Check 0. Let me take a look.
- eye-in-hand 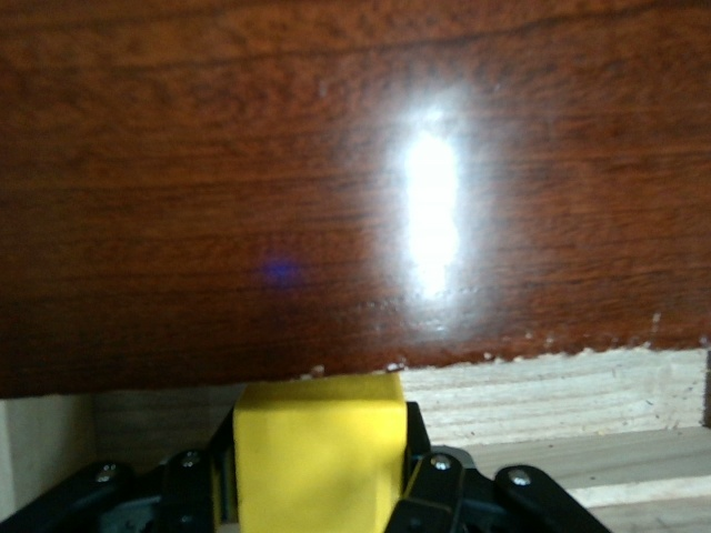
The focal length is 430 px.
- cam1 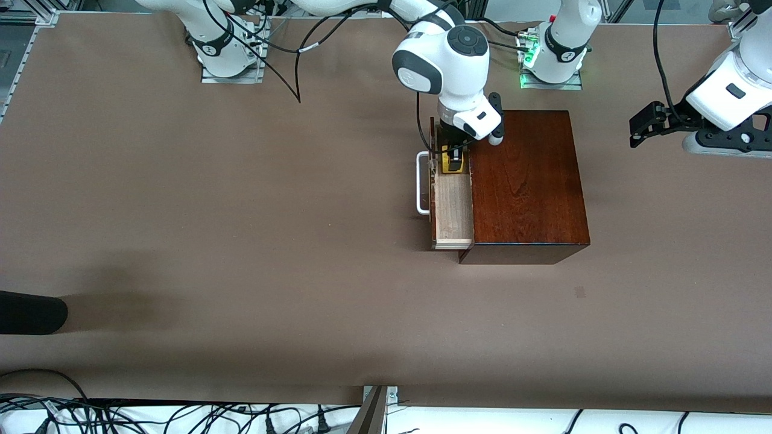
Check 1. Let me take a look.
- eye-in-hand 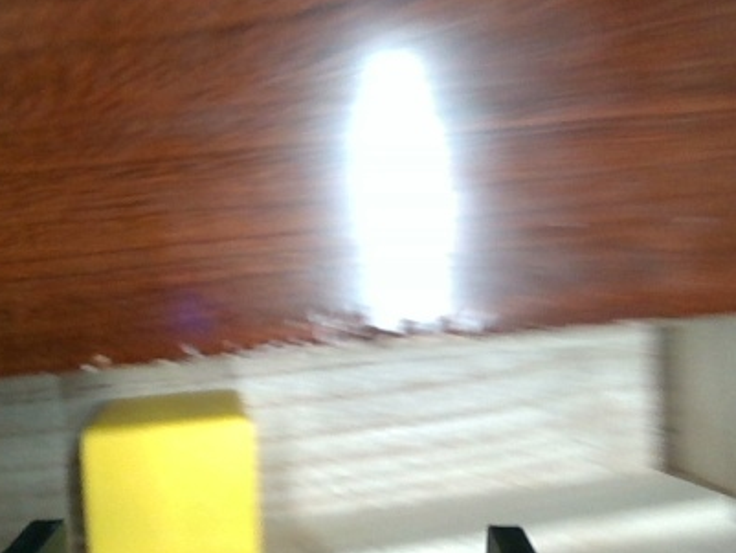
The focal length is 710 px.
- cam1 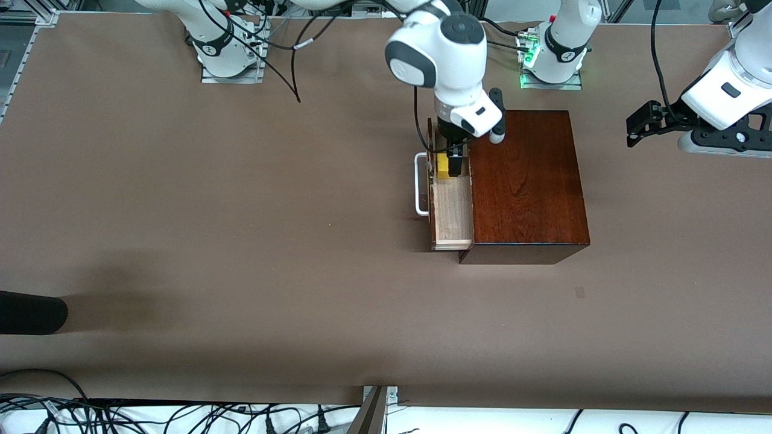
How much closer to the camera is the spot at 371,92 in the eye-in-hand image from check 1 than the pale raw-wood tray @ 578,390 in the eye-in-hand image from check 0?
3.2 cm
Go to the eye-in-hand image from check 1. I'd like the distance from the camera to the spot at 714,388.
Roughly 27.2 cm
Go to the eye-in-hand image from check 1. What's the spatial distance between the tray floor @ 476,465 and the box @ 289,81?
Roughly 16.9 cm
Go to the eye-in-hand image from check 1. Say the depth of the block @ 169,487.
Roughly 20.3 cm
